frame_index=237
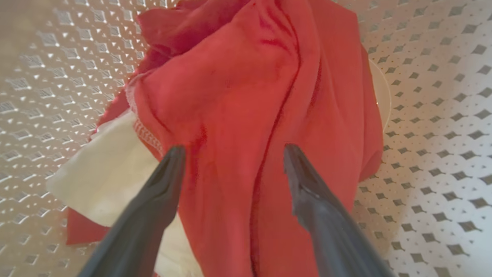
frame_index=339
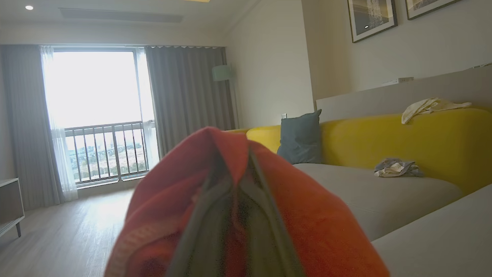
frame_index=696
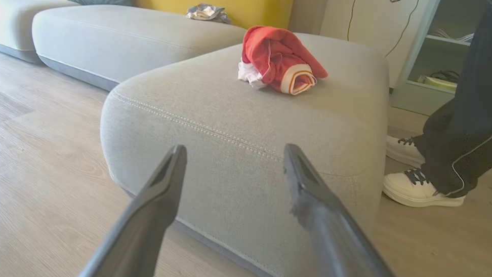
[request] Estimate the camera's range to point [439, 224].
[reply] Approx. 30 inches
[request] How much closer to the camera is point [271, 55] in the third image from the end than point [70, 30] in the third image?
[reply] 37 inches
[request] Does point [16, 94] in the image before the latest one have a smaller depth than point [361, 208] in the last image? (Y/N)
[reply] N
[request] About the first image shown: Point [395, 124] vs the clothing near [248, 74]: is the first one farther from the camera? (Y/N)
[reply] Y
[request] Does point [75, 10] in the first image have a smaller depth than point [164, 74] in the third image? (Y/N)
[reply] Y
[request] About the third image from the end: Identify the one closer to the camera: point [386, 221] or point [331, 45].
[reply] Point [331, 45]
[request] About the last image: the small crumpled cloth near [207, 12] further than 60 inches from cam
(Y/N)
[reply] N
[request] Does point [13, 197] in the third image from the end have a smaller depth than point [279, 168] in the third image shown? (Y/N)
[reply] Y
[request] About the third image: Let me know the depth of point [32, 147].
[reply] Approx. 32 inches
